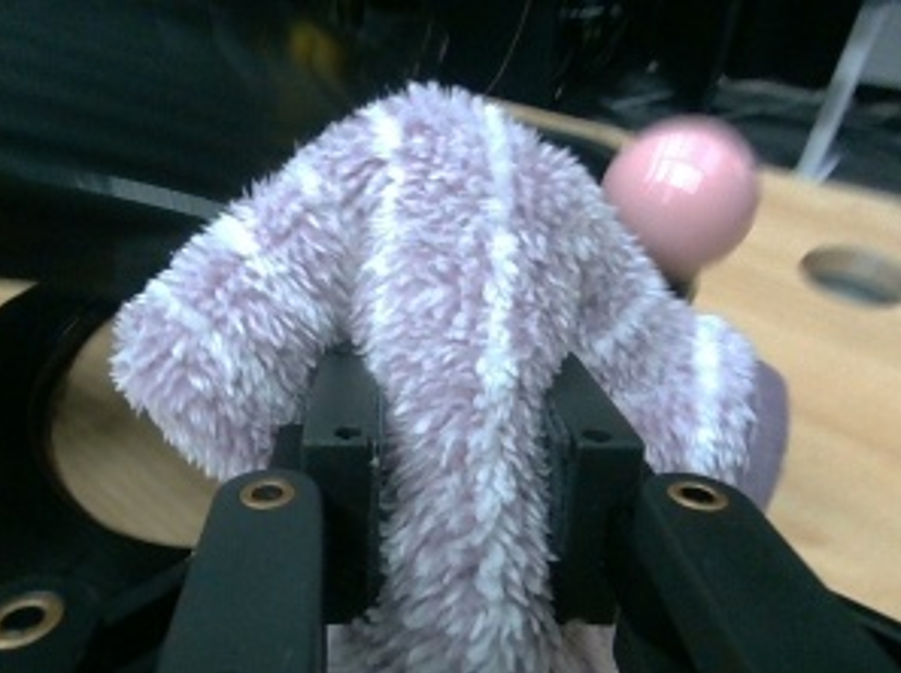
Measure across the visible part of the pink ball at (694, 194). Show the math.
Actual span ~ 3.2 cm
Endpoints: (643, 130), (736, 246)
Apparent span = sqrt((736 - 643)**2 + (246 - 130)**2) = 149 px
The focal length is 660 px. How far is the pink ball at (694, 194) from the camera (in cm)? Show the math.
Depth = focal length * actual span / apparent span = 660 * 3.2 / 149 = 14.2 cm
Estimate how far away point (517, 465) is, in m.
0.08
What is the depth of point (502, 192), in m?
0.10
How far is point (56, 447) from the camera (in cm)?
27.3
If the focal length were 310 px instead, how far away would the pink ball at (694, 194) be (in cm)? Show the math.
Depth = focal length * actual span / apparent span = 310 * 3.2 / 149 = 6.7 cm
